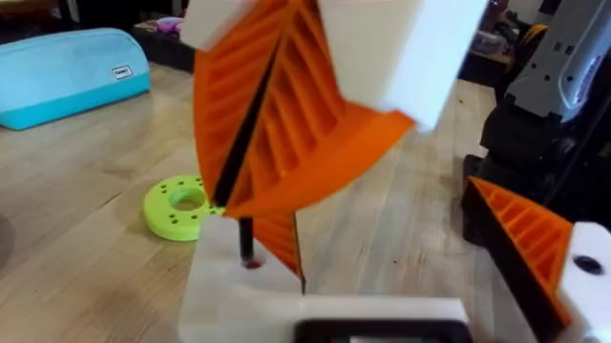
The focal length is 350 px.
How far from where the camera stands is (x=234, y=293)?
0.084m

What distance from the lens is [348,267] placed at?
354 mm

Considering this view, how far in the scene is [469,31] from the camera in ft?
0.227

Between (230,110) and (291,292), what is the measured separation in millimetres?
51

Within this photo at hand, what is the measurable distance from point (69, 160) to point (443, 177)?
504 mm

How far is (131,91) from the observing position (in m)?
0.567

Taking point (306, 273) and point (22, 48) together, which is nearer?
point (306, 273)

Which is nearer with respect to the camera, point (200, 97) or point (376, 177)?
point (200, 97)

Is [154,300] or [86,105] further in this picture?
[86,105]

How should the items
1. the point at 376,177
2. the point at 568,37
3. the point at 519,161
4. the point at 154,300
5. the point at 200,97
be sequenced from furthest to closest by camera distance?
the point at 376,177 → the point at 519,161 → the point at 568,37 → the point at 154,300 → the point at 200,97

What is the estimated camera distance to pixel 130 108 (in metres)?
0.549

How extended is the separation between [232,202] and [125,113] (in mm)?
519

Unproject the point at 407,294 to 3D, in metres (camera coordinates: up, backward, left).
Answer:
(-0.116, -0.337, -0.101)

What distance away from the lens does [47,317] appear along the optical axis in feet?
0.894

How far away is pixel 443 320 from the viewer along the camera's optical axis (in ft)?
0.239

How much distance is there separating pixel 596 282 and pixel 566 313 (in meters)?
0.013

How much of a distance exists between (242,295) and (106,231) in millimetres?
324

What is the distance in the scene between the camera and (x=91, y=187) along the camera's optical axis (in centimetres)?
39.5

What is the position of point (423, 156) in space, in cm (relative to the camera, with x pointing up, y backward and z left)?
(2.9, -55.7, -19.3)

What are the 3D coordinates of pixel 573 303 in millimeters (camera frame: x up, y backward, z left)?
(-31, -83, -65)

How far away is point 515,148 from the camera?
393 millimetres

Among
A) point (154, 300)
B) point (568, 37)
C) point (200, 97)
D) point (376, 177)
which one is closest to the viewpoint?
point (200, 97)

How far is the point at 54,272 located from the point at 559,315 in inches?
14.14
